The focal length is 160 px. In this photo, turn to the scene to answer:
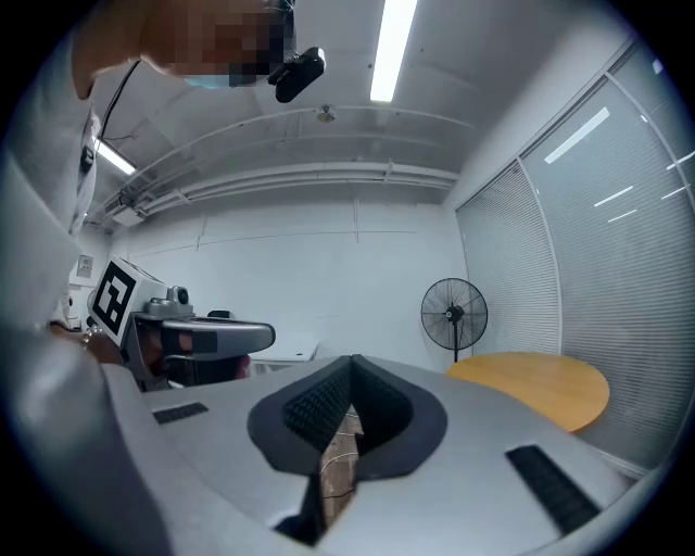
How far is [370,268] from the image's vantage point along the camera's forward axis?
2.146m

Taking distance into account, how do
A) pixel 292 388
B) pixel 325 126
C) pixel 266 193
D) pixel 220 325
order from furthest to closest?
pixel 266 193
pixel 325 126
pixel 220 325
pixel 292 388

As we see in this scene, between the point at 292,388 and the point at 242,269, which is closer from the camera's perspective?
the point at 292,388

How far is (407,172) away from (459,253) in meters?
1.269

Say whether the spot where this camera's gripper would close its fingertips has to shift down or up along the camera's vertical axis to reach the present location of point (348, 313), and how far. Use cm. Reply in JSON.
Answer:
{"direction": "down", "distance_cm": 40.7}

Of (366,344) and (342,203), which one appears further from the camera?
(342,203)

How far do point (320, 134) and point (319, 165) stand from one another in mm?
624

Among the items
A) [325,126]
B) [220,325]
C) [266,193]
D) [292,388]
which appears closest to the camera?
[292,388]

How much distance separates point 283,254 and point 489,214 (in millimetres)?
2551

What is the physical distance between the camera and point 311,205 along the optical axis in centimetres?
225.4

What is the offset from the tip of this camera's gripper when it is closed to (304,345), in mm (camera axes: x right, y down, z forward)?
(-505, 749, 1703)

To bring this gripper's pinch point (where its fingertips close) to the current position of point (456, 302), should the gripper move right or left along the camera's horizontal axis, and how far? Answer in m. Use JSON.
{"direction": "right", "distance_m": 1.237}

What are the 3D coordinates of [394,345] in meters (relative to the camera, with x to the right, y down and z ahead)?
(0.604, 0.898, 2.022)

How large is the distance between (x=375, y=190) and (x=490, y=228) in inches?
64.67

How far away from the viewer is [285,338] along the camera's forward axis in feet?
6.584

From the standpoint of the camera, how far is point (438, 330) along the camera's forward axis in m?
1.810

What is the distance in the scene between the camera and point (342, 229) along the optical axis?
86.97 inches

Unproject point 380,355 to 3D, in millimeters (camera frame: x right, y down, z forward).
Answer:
(417, 1020, 2004)

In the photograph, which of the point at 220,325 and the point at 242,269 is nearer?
the point at 220,325

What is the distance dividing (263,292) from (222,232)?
1246 mm

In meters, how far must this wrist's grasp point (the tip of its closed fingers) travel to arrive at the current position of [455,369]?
1.300

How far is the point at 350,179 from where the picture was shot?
192.6cm

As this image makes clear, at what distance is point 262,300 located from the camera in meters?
2.063

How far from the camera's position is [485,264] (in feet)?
5.079

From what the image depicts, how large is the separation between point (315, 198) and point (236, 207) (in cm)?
132.5

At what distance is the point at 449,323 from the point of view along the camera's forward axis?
172.8 centimetres

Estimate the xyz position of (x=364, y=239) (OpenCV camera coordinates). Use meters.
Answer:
(0.215, -0.514, 2.196)
